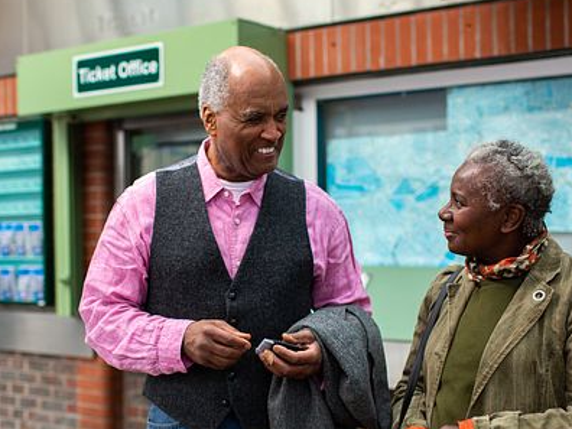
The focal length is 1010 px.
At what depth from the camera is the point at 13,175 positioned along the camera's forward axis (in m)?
6.93

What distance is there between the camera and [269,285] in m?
2.52

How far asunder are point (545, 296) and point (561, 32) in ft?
8.34

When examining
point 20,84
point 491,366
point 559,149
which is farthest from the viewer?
point 20,84

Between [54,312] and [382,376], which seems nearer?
[382,376]

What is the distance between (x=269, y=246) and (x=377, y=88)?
9.81 ft

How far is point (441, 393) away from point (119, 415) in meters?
4.34

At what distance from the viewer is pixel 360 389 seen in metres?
2.42

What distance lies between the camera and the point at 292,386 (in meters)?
2.43

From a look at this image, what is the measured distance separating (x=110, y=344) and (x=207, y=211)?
41cm

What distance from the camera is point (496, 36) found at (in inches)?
192

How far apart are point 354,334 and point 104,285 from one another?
0.63 meters

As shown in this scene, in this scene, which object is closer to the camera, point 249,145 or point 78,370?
point 249,145

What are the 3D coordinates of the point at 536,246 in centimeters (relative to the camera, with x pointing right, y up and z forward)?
(62, -8, 255)

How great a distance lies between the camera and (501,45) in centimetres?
487

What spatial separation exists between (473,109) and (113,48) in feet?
6.86

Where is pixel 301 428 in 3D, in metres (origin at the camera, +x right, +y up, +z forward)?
(0.04, -0.52, 2.43)

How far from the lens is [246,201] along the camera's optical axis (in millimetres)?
2594

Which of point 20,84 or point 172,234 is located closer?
point 172,234

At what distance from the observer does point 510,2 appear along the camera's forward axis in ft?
15.8

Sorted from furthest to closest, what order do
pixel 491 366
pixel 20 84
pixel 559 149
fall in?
pixel 20 84, pixel 559 149, pixel 491 366

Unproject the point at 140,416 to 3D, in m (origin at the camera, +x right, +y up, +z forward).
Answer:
(-0.94, -1.31, 6.44)

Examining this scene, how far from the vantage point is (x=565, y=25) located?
4.68 m
